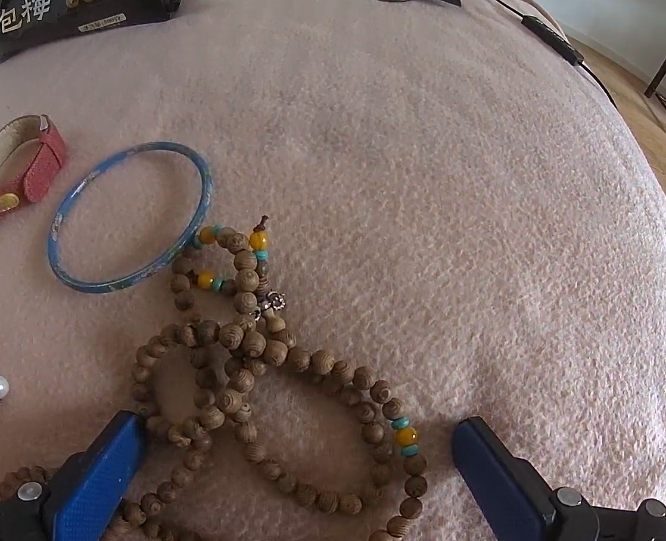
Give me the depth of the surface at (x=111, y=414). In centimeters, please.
9.2cm
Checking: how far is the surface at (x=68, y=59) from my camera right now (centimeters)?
18.9cm
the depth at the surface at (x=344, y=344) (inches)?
4.3in
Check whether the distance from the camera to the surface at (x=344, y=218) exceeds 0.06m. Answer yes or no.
Yes
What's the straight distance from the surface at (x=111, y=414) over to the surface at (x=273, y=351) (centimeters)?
5.7cm
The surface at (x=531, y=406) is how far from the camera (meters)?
0.106m
